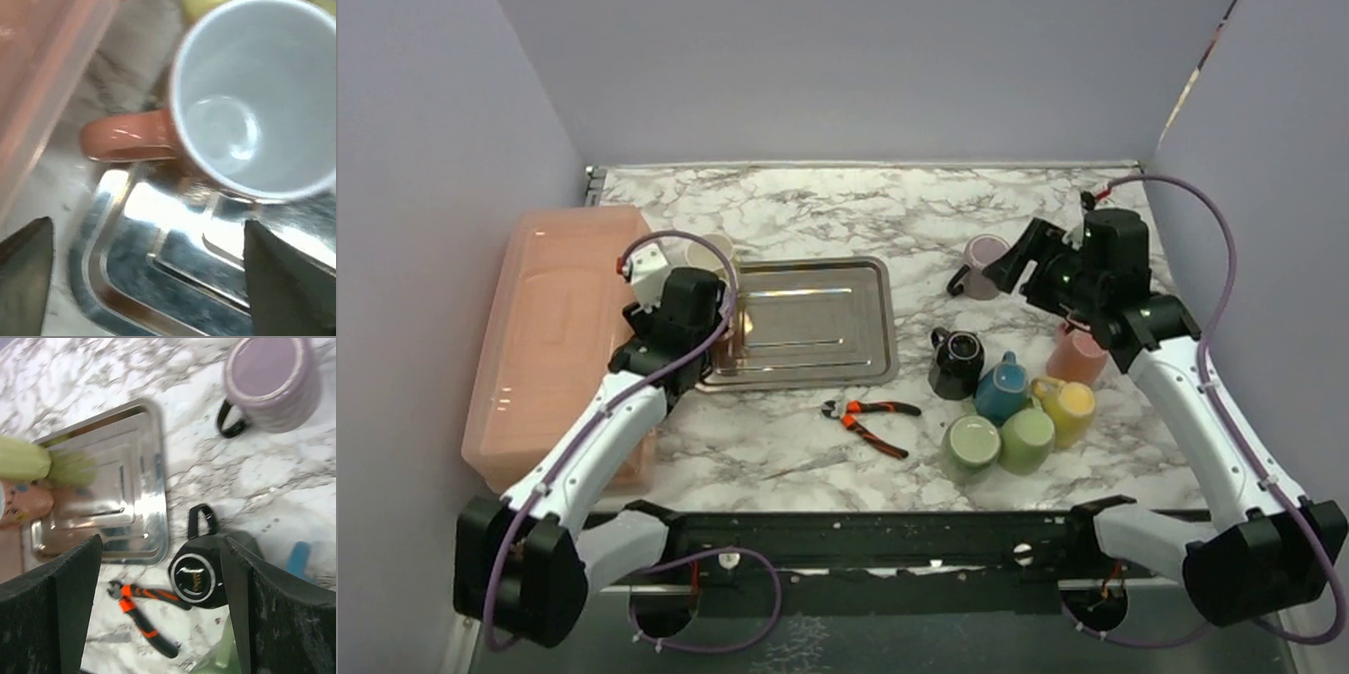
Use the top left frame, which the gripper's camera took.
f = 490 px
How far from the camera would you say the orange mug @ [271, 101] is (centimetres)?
26.2
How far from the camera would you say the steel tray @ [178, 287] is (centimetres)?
27.9
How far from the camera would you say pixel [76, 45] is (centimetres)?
17.1
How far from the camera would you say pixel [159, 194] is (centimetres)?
28.3
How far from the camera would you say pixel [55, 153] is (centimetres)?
27.7
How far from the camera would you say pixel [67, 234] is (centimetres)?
27.3
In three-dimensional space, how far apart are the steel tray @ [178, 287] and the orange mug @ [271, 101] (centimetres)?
11.7
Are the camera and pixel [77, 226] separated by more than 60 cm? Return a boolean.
False
